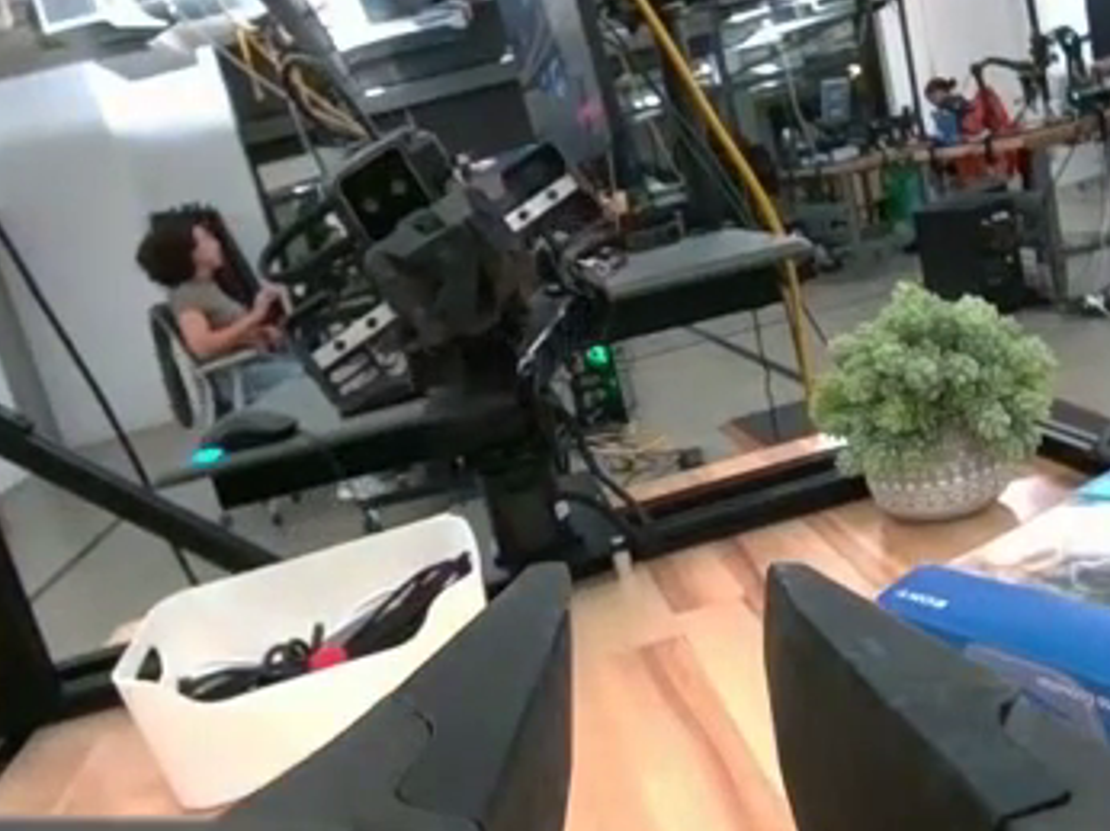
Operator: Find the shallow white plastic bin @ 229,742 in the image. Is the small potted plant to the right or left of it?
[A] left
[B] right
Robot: B
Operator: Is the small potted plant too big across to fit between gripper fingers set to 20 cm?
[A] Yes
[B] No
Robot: B
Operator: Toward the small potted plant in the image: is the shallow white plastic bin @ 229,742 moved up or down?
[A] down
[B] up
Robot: B
